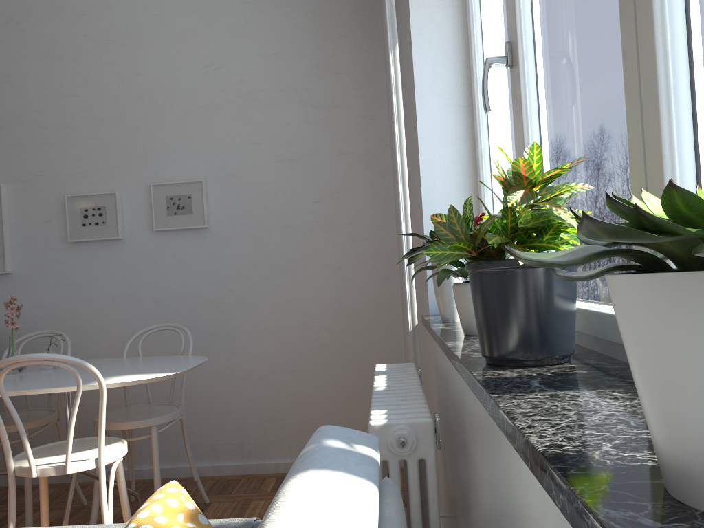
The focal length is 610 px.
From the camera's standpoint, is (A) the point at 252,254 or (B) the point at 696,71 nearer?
(B) the point at 696,71

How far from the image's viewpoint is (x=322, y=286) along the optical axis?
351cm

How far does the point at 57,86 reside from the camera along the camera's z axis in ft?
11.8

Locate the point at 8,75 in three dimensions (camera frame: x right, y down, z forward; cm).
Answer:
(-204, -118, 361)

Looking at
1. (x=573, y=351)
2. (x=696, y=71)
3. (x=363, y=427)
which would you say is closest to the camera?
(x=696, y=71)

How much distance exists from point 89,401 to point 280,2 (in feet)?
8.48

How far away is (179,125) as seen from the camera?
11.7 feet

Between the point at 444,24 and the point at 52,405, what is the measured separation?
3016mm

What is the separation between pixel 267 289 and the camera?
3529 mm

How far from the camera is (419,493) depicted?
4.44 feet

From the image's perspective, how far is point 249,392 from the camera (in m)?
3.54

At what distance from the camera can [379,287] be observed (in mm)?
3496

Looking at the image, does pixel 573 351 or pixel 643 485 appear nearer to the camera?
pixel 643 485

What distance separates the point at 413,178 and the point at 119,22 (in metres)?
2.06

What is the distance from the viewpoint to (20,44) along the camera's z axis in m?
3.61

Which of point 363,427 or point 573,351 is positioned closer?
point 573,351

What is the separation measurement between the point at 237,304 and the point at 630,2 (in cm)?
292

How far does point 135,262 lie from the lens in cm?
357

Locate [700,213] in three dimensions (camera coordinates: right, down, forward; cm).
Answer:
(23, -4, 39)

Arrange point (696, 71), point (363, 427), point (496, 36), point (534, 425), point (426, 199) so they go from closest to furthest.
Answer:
1. point (534, 425)
2. point (696, 71)
3. point (496, 36)
4. point (426, 199)
5. point (363, 427)

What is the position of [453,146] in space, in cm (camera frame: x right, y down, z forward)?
(40, -50, 238)

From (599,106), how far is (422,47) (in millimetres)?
1392

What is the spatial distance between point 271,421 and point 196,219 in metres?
1.24
